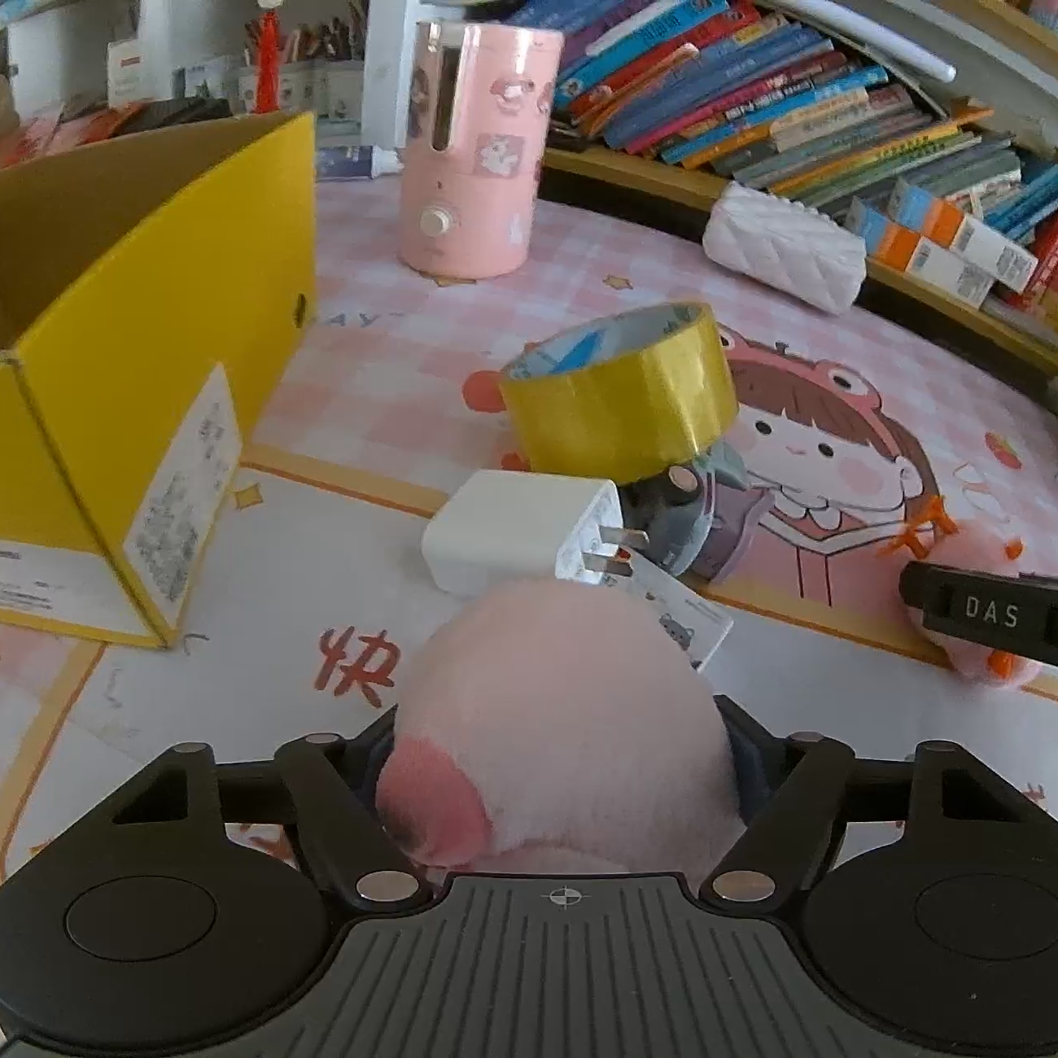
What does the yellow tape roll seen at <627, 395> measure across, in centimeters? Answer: approximately 8.1 cm
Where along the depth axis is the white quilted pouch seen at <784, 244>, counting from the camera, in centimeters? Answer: approximately 37.8 cm
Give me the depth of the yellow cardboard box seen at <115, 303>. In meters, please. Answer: approximately 0.113 m
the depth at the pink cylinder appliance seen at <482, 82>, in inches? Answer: approximately 9.6 in
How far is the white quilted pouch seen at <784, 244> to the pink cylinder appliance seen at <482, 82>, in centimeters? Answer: approximately 24.4 cm
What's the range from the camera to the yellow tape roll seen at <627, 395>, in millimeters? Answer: approximately 191 mm
